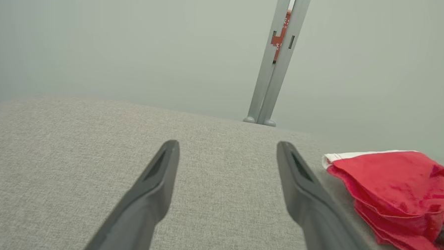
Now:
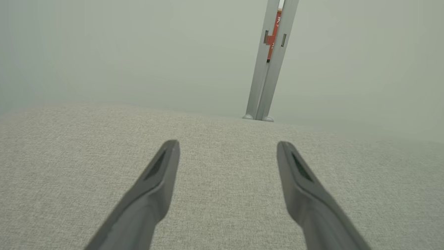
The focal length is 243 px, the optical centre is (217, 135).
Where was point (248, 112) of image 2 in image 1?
[250, 113]
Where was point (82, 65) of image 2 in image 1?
[80, 56]
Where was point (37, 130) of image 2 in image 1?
[27, 125]
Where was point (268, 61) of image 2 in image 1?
[273, 62]
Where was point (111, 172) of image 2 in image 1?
[104, 177]
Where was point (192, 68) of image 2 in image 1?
[195, 65]
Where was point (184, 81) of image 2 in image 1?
[186, 79]
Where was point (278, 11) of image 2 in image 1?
[288, 12]
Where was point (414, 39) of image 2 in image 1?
[425, 49]
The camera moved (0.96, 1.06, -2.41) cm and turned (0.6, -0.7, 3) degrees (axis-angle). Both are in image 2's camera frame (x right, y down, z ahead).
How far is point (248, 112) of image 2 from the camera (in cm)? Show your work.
Same point in image 1: (250, 113)
Lens distortion: small
Without the rotation = (250, 113) rotated by (-0.6, 0.7, -3) degrees = (252, 114)
Shift in x = 252 - 248 = 4 px, too small to triangulate
Depth by eye: about 80.3 cm
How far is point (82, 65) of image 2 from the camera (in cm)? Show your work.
Same point in image 1: (80, 56)
Lens distortion: small
Without the rotation = (80, 56) rotated by (-0.6, 0.7, -3) degrees = (80, 66)
Shift in x = 80 - 82 = -2 px, too small to triangulate
Depth by eye: about 71.3 cm
